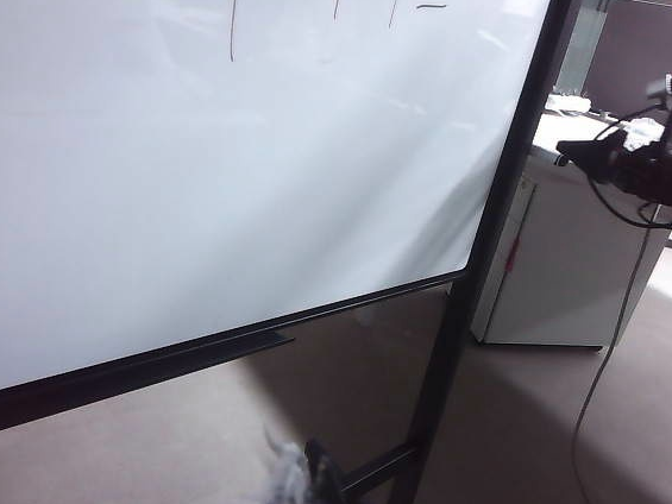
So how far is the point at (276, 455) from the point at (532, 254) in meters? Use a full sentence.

The estimated distance from the point at (532, 254) to the point at (276, 455) is 0.96 m.

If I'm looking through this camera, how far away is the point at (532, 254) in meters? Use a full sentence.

Relative to the camera, the point at (532, 254) sits at a depth of 1.64 m.

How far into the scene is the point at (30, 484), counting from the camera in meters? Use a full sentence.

The camera is separated from the point at (30, 484) by 1.11 m.

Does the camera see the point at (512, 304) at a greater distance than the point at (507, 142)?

yes

